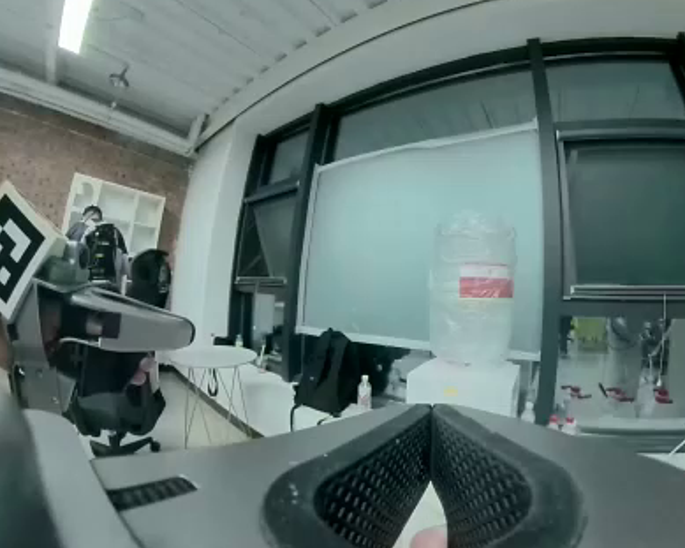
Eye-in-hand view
Camera-wise, the point at (x=583, y=187) or the point at (x=233, y=370), which is closer? Answer in JSON. -> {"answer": "point at (x=583, y=187)"}
Compare the depth of the dispenser and the point at (x=560, y=212); which is closer to the camera? Answer in JSON. -> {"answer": "dispenser"}
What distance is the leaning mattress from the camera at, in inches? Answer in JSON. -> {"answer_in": null}
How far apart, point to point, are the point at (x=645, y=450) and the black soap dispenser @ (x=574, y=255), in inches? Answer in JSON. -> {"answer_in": null}
Quick sanity check: the point at (x=265, y=173) more than 49 inches out from the camera? Answer in JSON. -> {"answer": true}
